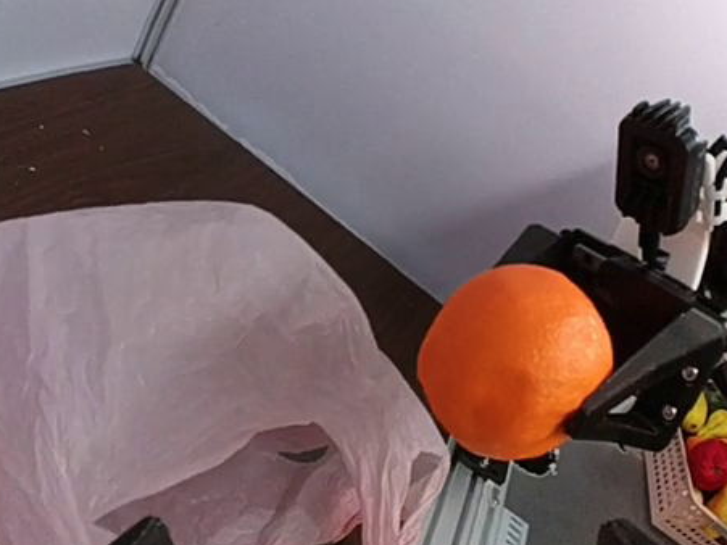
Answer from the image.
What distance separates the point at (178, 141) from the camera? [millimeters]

705 millimeters

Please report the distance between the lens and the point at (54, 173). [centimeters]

52.9 centimeters

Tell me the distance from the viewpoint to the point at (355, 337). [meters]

0.360 meters

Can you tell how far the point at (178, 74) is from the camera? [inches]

33.7 inches

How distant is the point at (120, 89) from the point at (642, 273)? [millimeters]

744 millimeters

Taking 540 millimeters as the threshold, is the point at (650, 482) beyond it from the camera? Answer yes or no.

yes

